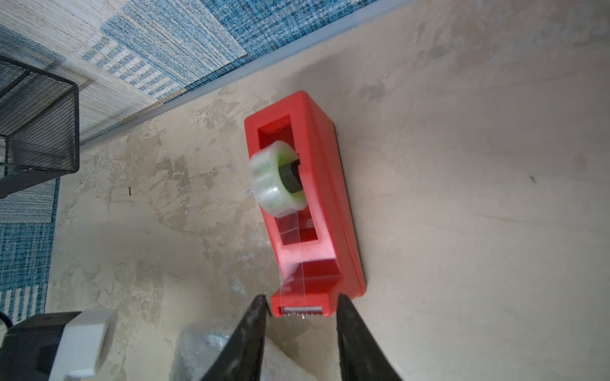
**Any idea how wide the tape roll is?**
30mm

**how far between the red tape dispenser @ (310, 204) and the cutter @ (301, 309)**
64mm

